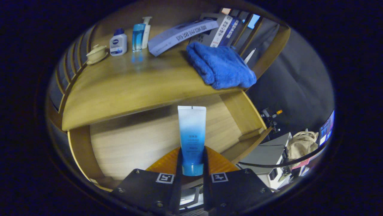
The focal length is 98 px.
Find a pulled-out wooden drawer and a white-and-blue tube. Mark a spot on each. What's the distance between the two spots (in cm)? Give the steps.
Pulled-out wooden drawer: at (131, 144), depth ≈ 20.6 cm
White-and-blue tube: at (192, 132), depth ≈ 12.1 cm
Difference in the image plane ≈ 17.4 cm
Depth difference = 20.6 − 12.1 = 8.5 cm
Total distance = √(difference in the image plane² + depth difference²) = √(17.4² + 8.5²) = 19.4 cm
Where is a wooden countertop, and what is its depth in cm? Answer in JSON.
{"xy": [125, 87], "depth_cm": 15.5}
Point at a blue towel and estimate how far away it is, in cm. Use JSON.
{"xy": [221, 66], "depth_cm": 18.6}
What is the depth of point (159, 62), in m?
0.227
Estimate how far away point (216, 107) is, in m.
0.349
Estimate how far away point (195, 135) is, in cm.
12.1
